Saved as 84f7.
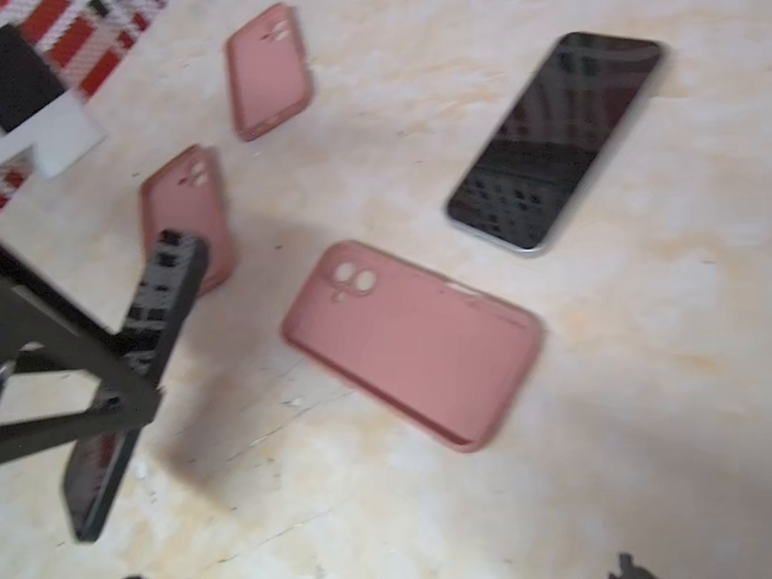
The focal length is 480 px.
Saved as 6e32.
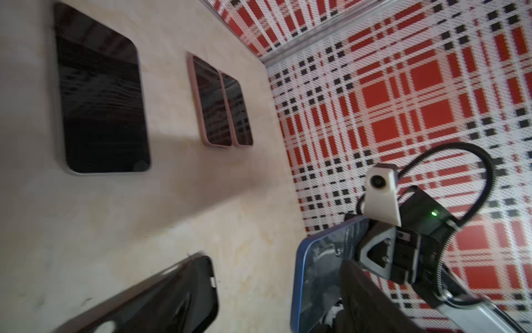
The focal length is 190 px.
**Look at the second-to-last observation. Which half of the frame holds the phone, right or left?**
Right

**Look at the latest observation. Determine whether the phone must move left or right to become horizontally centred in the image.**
Right

